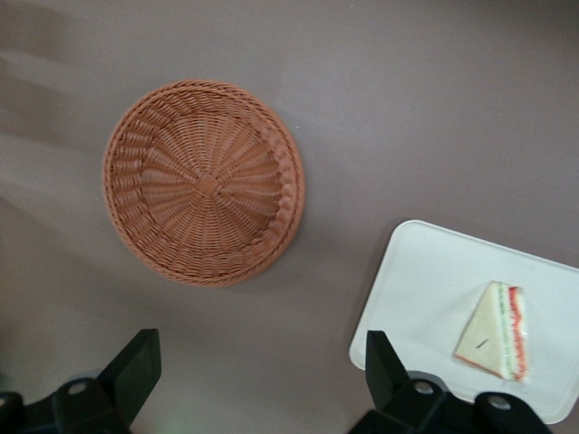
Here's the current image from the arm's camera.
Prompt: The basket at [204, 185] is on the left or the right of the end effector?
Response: left

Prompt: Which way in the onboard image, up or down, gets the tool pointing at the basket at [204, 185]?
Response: up

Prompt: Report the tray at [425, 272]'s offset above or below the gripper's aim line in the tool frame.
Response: down: 3.6 inches

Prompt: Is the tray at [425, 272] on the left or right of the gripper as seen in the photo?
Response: right

